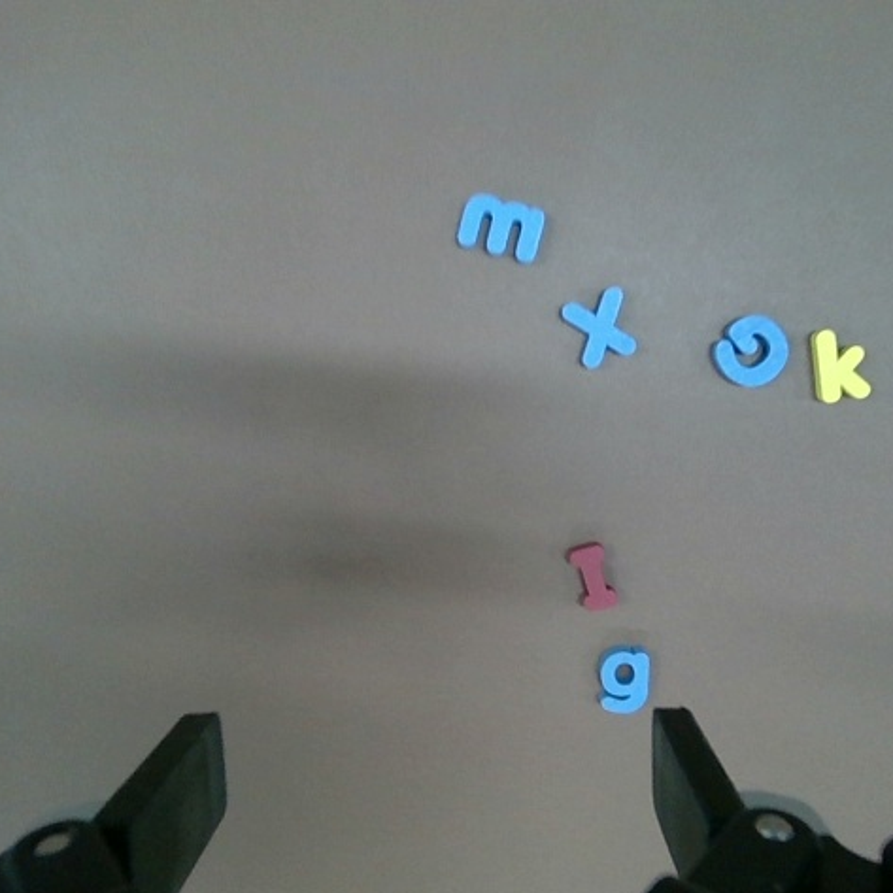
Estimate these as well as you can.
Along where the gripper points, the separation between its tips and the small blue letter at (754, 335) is 0.181 m.
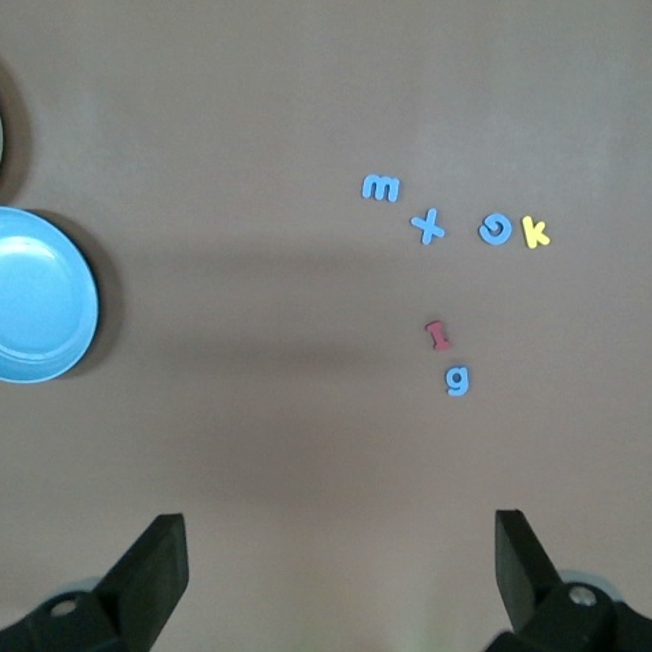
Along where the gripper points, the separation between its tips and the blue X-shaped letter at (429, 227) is 0.406 m.
